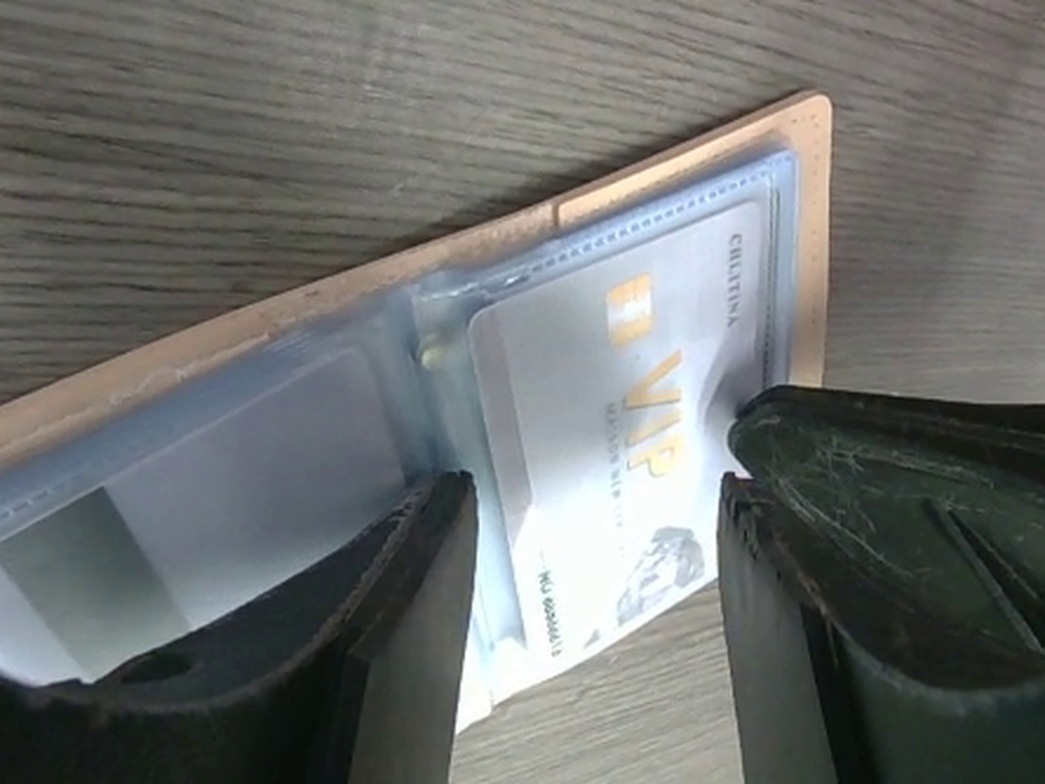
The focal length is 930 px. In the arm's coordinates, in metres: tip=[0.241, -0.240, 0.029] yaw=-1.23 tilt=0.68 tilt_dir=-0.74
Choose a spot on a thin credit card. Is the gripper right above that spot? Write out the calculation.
Thin credit card: at (618, 369)
Spot straight below the gripper: (560, 464)
Offset right in the image ≈ 0.012 m
Offset up in the image ≈ 0.015 m
Image right, in the arm's axes = (cos(yaw), sin(yaw)) = (cos(-1.23), sin(-1.23)) = (0.334, -0.942)
Image up, in the arm's axes = (-sin(yaw), cos(yaw)) = (0.942, 0.334)
Move = offset right · image right + offset up · image up = 0.012 · (0.334, -0.942) + 0.015 · (0.942, 0.334) = (0.018, -0.006) m
Target = tip + move = (0.241, -0.240) + (0.018, -0.006) = (0.259, -0.246) m
Distance to move = √(0.018² + (-0.006)²) = 0.019 m
Lined up (within 0.02 m)? 0.019 < 0.02, so yes
